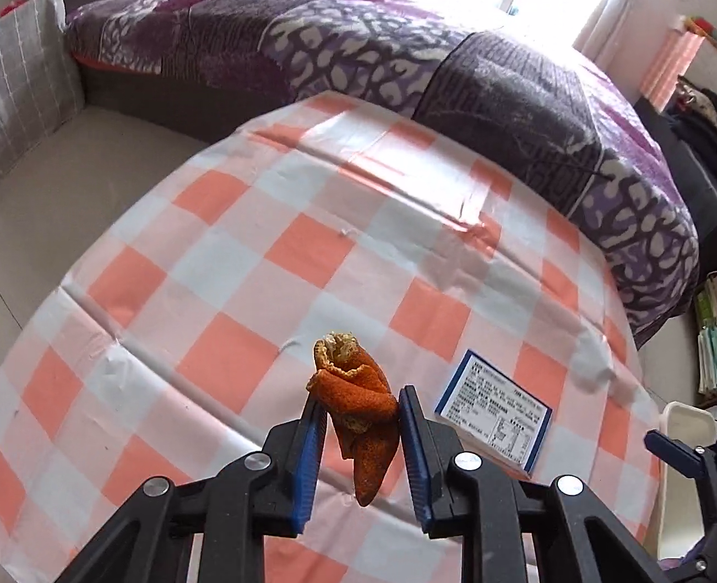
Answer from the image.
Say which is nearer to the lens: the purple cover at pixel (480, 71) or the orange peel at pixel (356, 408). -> orange peel
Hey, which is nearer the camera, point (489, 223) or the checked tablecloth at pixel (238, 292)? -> checked tablecloth at pixel (238, 292)
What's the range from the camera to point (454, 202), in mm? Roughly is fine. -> 328
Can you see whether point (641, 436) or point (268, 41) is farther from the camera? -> point (268, 41)
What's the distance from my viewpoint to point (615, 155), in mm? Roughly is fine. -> 364
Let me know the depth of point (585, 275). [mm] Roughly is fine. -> 339
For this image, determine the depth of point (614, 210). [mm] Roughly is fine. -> 377
